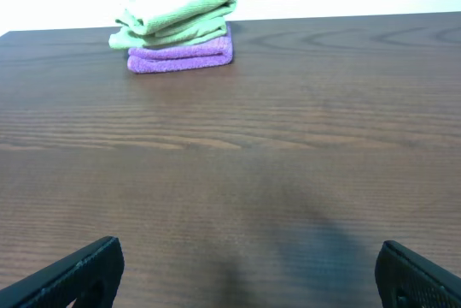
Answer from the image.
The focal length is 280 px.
Give the fingertip-relative position of the purple cloth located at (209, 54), gripper frame.
0.055 m left, 0.026 m up and 0.356 m forward in the hand's frame.
